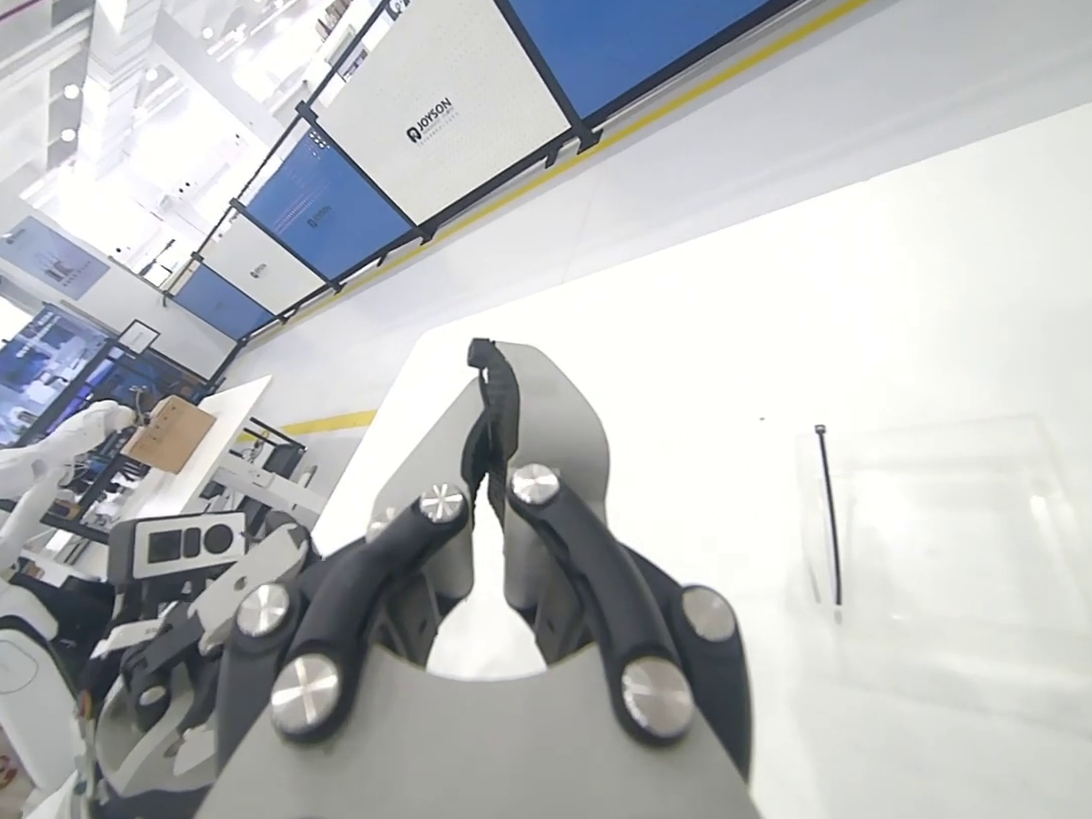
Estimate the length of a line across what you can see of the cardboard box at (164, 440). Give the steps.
Actual size ~ 23.6 cm
Edge pixels: (148, 464), (190, 405)
Size in pixels = sqrt((190 - 148)**2 + (464 - 405)**2) = 72 px
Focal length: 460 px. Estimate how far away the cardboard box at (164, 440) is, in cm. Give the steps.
Distance = focal length * actual size / size in pixels = 460 * 23.6 / 72 = 150.8 cm
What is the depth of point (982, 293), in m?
0.268
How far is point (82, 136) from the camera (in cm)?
432.3
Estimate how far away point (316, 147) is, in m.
2.941
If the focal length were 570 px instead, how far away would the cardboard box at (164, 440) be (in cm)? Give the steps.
Distance = focal length * actual size / size in pixels = 570 * 23.6 / 72 = 186.8 cm
